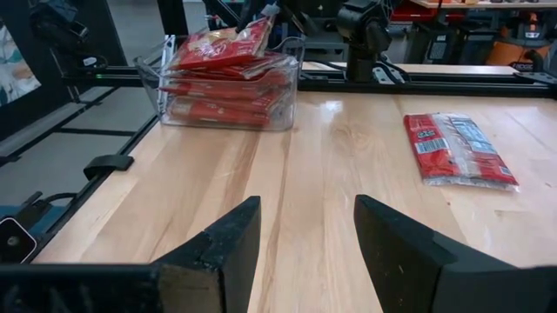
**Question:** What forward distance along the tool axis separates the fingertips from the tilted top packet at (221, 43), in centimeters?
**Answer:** 37.6

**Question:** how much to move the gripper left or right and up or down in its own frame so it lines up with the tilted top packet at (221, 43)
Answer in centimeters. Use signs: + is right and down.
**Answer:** (-10.2, -6.8)

